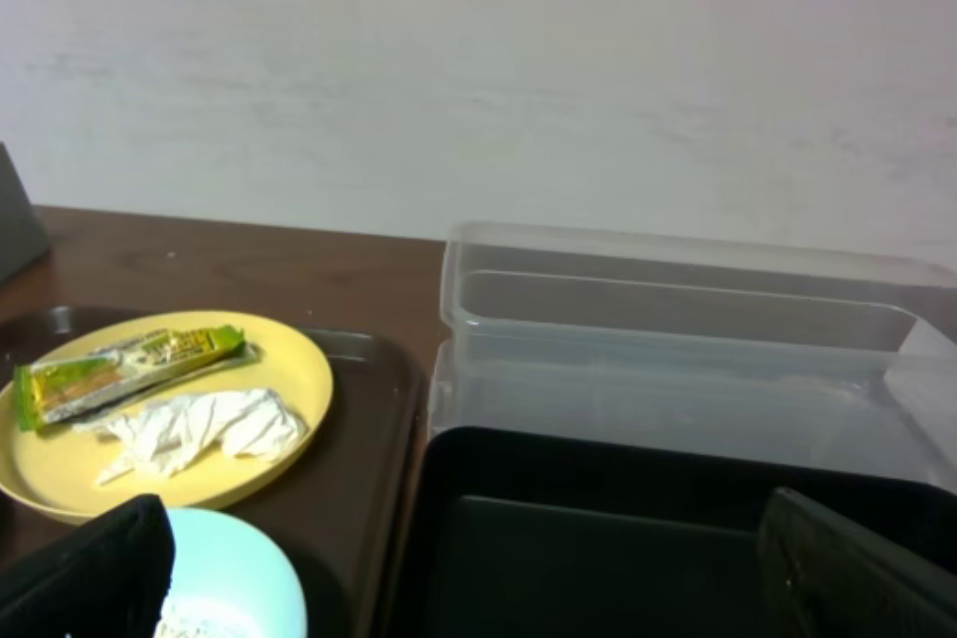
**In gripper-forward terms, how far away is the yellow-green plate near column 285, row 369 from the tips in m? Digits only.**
0.272

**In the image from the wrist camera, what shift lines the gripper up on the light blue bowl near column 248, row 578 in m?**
0.080 left, 0.114 down

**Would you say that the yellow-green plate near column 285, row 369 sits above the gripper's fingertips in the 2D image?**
yes

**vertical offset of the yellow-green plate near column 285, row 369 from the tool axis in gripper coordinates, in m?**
0.117 down

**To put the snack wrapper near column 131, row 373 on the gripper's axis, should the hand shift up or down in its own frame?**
down

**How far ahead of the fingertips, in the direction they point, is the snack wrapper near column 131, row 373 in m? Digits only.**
0.249

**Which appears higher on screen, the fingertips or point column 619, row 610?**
the fingertips

